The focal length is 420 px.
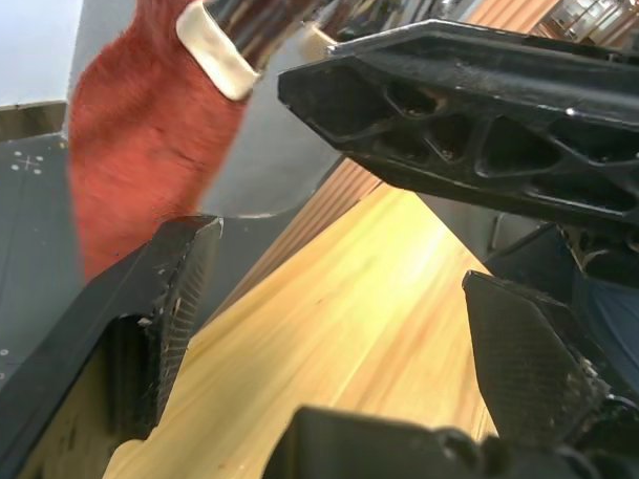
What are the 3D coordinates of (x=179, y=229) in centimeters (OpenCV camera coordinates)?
(-2.6, -0.2, 7.8)

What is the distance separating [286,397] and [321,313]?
0.075 metres

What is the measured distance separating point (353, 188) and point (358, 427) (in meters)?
0.384

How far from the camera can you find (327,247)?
1.191ft

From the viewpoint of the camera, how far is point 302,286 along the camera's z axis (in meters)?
0.327

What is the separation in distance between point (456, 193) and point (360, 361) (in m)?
0.254

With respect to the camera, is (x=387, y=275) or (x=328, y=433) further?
(x=387, y=275)

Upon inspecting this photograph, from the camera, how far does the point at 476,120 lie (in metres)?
0.074

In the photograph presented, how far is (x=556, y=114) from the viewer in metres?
0.069

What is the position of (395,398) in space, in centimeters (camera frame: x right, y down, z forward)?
(5.7, 11.9, 30.7)

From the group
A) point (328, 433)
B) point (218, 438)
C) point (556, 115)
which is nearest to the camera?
point (328, 433)

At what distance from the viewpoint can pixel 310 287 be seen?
33.1cm

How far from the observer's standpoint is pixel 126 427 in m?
0.065

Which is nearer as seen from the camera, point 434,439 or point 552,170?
point 434,439

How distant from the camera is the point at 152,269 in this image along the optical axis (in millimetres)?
66

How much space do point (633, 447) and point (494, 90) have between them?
0.189 ft

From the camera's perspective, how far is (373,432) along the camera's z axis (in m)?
0.043

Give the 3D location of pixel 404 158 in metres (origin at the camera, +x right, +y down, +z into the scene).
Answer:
(0.018, -0.017, 0.086)

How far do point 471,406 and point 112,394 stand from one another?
12.91 inches

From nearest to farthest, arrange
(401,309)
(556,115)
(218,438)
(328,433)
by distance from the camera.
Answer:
(328,433) < (556,115) < (218,438) < (401,309)

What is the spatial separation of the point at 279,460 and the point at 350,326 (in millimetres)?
291

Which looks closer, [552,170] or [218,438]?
[552,170]

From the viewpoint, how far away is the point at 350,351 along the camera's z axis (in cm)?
31.9
